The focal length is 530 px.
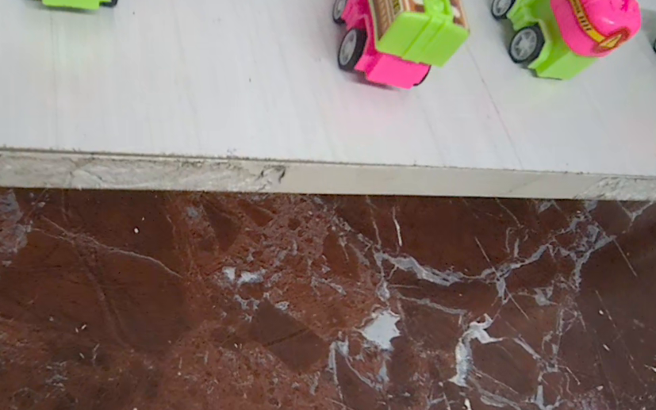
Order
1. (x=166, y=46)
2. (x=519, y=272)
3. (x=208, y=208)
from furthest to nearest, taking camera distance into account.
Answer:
(x=519, y=272) → (x=208, y=208) → (x=166, y=46)

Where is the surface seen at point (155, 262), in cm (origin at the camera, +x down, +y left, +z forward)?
(2.1, 6.9, 20.6)

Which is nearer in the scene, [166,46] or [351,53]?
[166,46]

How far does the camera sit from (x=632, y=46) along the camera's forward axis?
0.320m

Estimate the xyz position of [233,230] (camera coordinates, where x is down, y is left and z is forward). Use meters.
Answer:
(0.010, 0.041, 0.233)

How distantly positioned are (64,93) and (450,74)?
15.2 cm

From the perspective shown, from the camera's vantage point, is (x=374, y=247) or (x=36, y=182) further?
(x=374, y=247)

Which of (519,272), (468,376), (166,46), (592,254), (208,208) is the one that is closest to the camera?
(166,46)

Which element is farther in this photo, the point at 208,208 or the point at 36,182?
the point at 208,208

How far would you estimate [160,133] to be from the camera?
157mm

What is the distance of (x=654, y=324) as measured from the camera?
332 millimetres

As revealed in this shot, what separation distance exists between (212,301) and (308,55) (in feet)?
0.304

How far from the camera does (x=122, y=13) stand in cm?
17.5

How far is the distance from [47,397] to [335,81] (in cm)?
14.5

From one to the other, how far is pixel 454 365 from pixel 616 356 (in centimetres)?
9.7

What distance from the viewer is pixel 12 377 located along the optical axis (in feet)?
0.511

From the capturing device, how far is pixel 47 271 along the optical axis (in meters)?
0.181

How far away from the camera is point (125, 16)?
0.175 meters

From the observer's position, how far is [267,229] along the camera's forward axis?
242 millimetres

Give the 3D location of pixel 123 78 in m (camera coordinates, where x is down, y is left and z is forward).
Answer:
(-0.037, 0.063, 0.161)

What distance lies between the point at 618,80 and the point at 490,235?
80 millimetres

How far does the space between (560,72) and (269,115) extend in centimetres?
13.9

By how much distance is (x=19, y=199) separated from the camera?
19.0 cm
